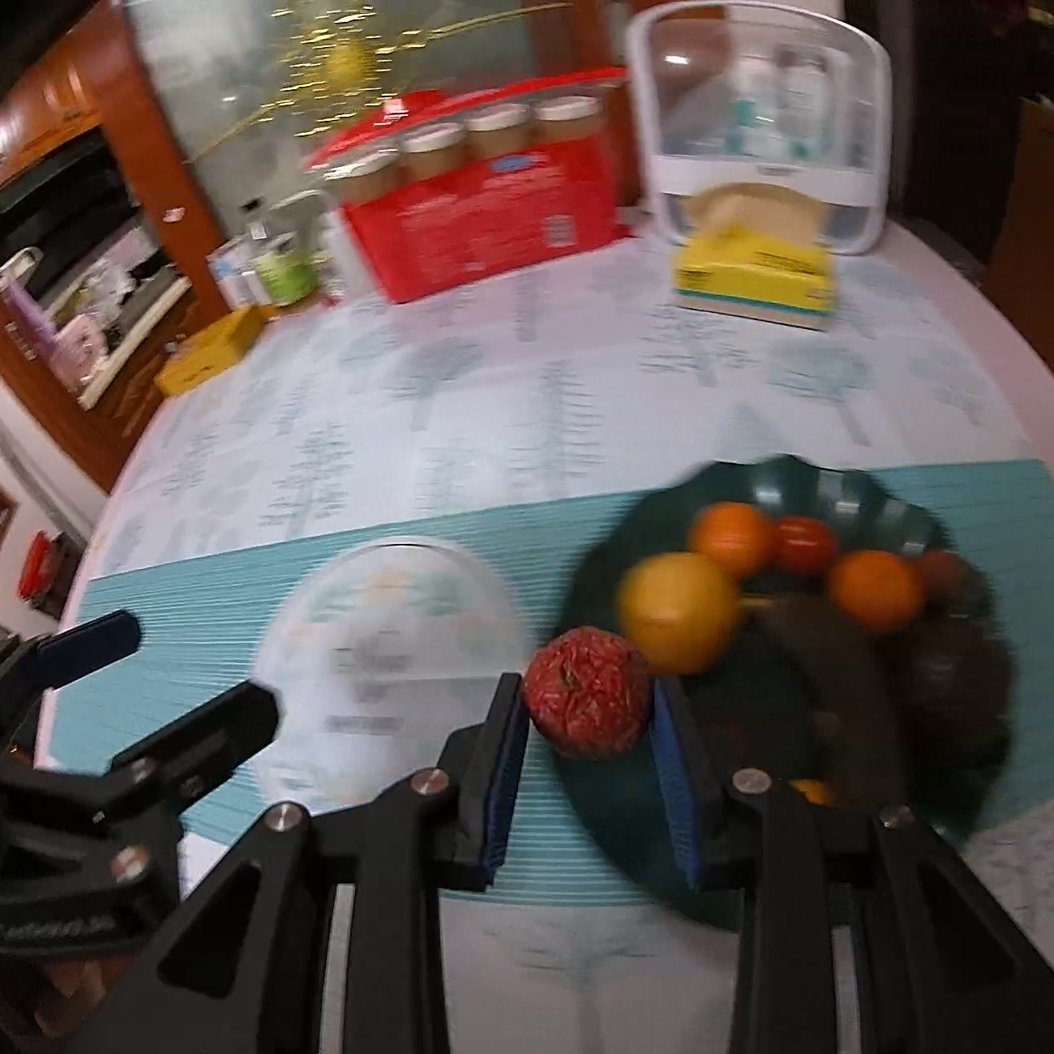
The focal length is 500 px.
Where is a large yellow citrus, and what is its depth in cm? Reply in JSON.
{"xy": [678, 606], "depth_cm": 20.2}
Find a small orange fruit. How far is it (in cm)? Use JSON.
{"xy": [876, 587], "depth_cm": 20.3}
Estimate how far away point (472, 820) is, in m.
0.07
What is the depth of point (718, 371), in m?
0.34
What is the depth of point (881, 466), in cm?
28.0
